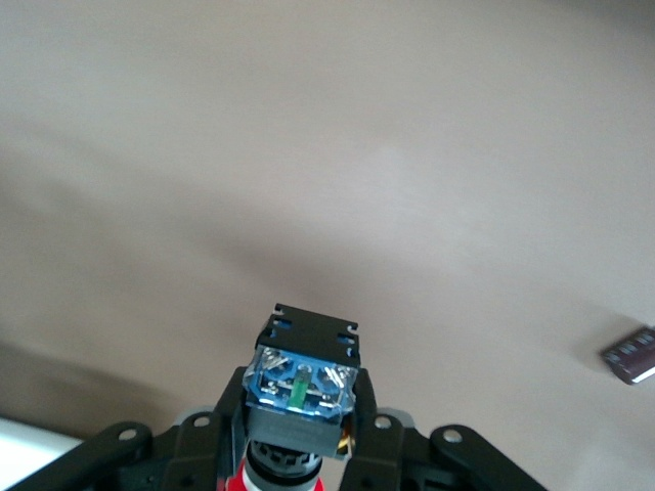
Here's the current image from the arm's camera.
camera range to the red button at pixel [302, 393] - 5 in.
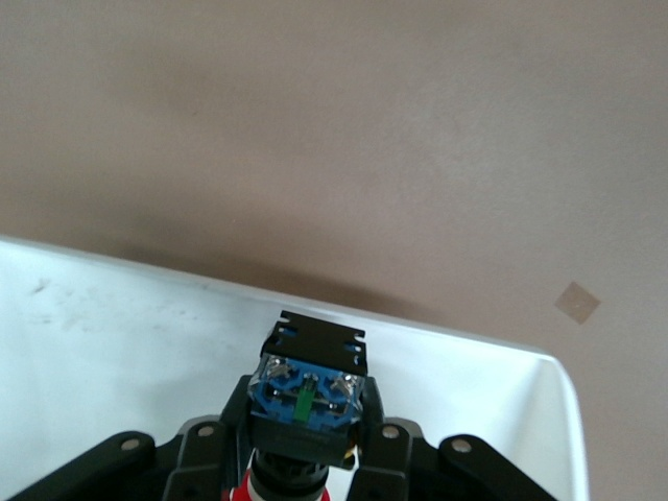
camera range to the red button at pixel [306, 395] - 5 in.
